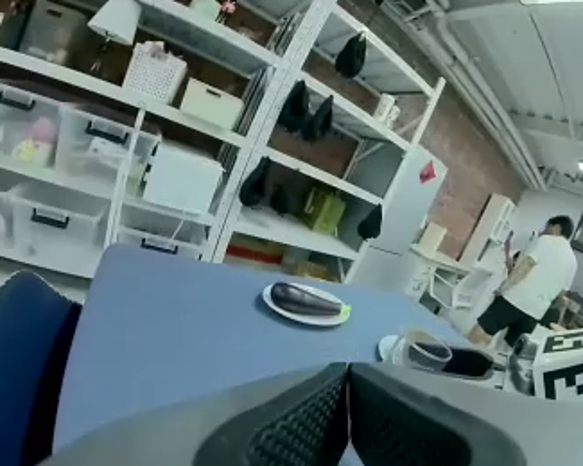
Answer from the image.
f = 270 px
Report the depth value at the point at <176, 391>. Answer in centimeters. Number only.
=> 23
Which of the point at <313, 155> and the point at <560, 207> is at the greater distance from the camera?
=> point at <560, 207>
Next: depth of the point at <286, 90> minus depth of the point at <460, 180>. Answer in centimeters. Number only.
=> -169
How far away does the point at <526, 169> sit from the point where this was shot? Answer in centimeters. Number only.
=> 302
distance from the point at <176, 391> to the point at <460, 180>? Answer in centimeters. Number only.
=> 356
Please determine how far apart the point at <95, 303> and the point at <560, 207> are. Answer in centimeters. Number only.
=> 554
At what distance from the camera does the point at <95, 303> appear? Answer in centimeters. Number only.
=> 29
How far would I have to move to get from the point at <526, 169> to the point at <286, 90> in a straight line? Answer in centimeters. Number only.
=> 390
